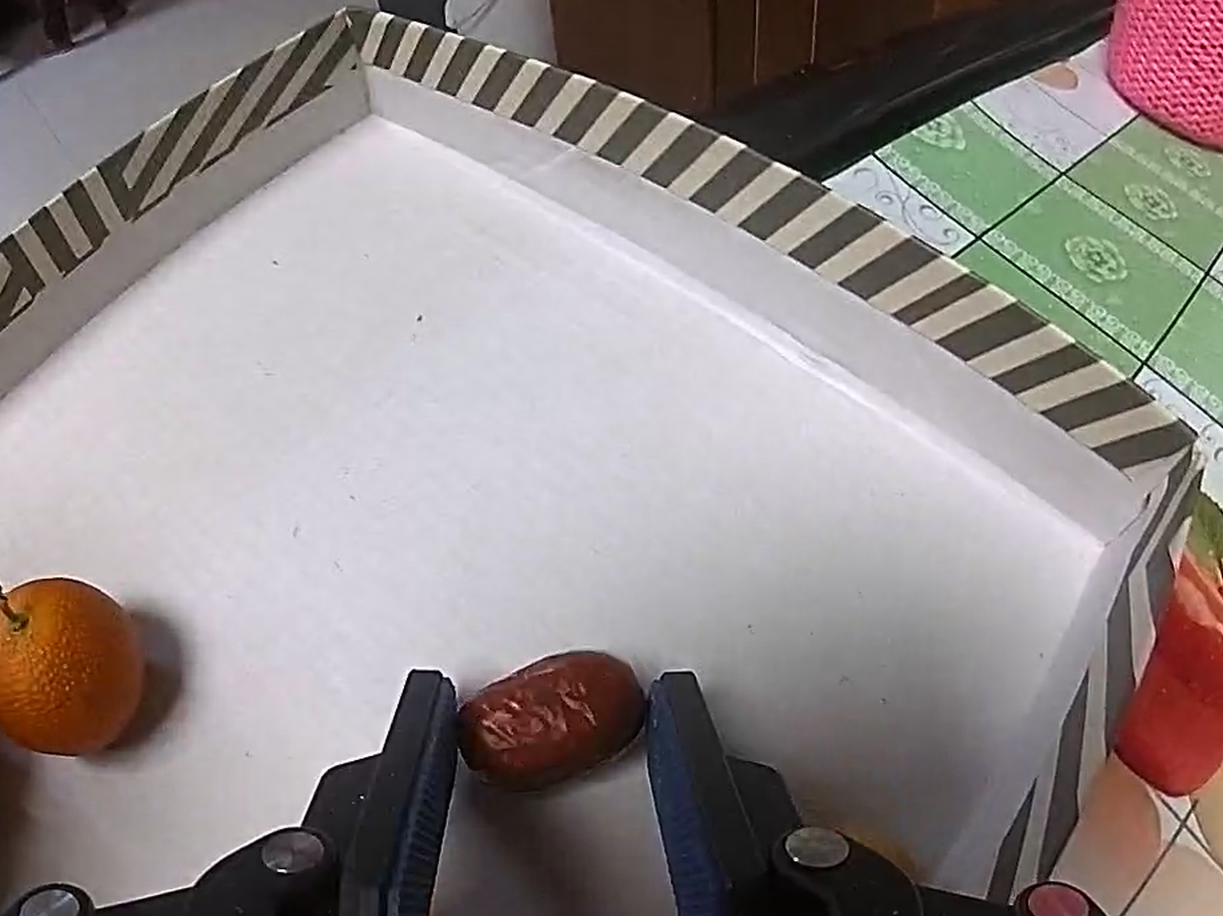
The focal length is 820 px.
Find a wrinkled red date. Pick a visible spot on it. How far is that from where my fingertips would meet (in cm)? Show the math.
Where the fingertips would meet: at (552, 711), depth ≈ 12.9 cm
Wrinkled red date: at (563, 712), depth ≈ 11.6 cm
Forward = object depth - fingertip depth = 11.6 - 12.9 = -1.3 cm
Right of the fingertips ≈ 0.1 cm
Down from the fingertips ≈ -0.3 cm
Total distance = √(forward² + right² + down²) = √((-1.3)² + 0.1² + (-0.3)²) = 1.3 cm
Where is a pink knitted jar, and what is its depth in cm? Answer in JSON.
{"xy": [1163, 68], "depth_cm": 21.3}
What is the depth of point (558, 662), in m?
0.122
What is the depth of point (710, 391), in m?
0.161
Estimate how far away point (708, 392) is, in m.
0.161
